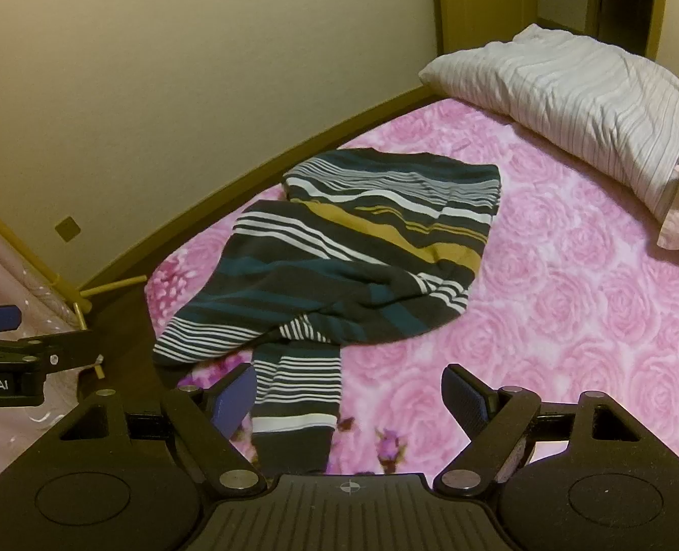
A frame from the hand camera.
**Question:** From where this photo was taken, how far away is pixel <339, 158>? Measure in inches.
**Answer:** 26.0 in

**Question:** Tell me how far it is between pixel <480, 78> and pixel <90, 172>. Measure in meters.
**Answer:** 1.366 m

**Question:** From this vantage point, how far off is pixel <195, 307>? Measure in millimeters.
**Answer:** 491 mm

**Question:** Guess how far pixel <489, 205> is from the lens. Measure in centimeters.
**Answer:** 54.7 cm

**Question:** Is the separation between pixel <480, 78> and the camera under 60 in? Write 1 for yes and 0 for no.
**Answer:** 1

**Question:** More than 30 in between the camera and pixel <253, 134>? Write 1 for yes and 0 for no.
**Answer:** 1

